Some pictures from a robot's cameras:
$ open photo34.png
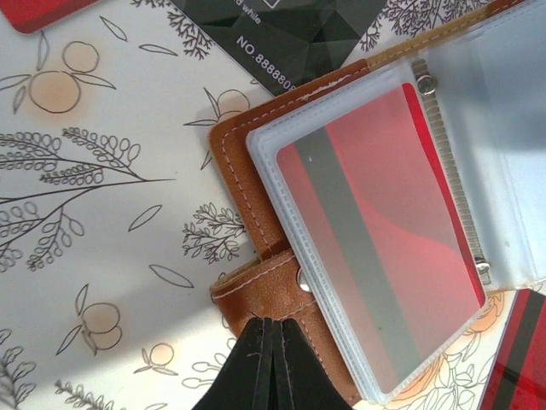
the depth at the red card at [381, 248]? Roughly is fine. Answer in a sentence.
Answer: I'd estimate 113 mm.
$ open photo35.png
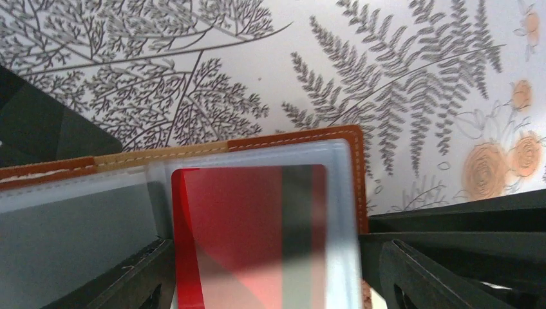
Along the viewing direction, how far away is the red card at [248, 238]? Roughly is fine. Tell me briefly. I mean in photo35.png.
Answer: Depth: 100 mm.
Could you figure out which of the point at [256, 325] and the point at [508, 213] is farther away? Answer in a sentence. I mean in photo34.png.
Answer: The point at [508, 213] is farther.
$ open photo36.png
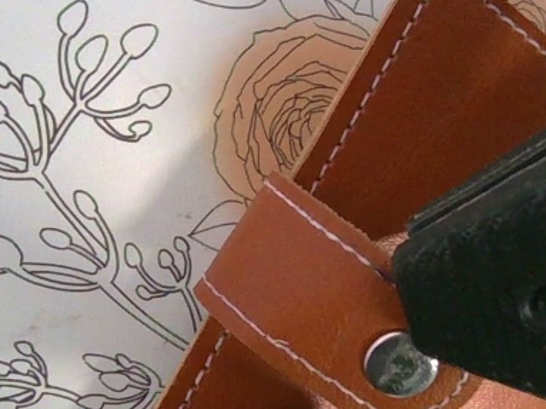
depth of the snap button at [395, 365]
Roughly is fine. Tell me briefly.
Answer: Close to 77 mm.
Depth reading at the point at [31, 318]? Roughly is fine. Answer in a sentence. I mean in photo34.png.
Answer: The camera is 94 mm from the point at [31, 318].
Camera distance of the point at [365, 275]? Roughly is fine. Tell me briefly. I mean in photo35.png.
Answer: 114 mm from the camera.
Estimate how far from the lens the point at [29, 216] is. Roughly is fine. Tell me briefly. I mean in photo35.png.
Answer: Looks like 82 mm.
